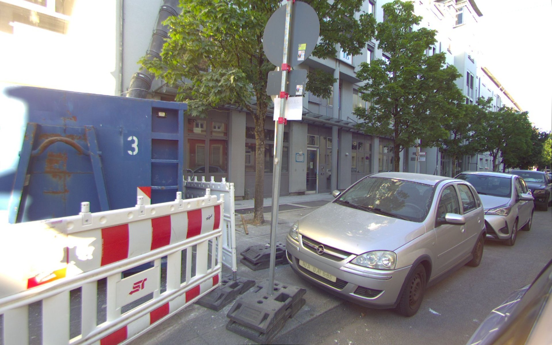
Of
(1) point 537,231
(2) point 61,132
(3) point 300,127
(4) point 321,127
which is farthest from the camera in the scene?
(4) point 321,127

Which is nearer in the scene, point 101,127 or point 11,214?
point 11,214

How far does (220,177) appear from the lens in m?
10.9

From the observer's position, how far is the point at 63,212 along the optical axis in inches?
114

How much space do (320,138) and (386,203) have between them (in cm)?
1460

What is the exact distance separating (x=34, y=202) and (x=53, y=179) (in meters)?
0.26

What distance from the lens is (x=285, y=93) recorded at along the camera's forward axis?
275cm

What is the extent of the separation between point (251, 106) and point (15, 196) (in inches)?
194

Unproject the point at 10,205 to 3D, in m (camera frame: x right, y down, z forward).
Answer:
(-2.40, 0.32, 2.61)

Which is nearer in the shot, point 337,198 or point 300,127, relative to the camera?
point 337,198

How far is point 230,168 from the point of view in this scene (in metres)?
11.1

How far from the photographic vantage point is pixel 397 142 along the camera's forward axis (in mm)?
10918

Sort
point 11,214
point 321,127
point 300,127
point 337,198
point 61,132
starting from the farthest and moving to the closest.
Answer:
point 321,127 → point 300,127 → point 337,198 → point 61,132 → point 11,214

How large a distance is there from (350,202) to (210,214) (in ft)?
15.7

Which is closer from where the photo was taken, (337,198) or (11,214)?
(11,214)

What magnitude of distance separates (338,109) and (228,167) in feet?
22.1

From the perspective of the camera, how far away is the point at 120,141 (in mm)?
3139

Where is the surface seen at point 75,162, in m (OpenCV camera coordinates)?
(-2.03, -0.07, 2.95)

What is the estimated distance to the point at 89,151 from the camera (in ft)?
9.34

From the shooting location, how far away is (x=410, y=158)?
2534 centimetres

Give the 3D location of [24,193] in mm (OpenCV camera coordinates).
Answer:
(-2336, 222, 2684)

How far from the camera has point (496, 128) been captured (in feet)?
79.1

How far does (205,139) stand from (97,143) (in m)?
7.46
